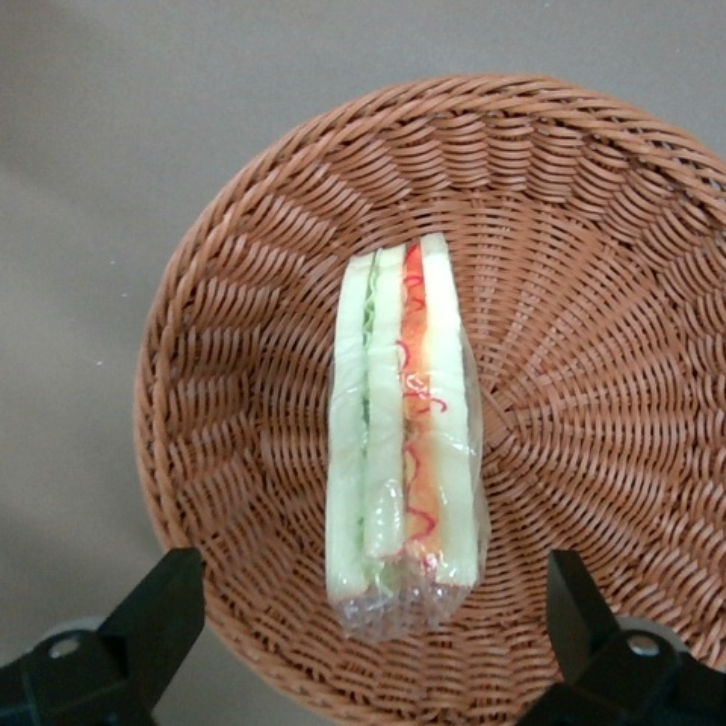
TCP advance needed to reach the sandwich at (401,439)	1.2 inches
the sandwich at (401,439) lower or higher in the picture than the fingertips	Higher
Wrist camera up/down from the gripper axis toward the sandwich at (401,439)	Up
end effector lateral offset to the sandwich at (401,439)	Right: 0.2 inches
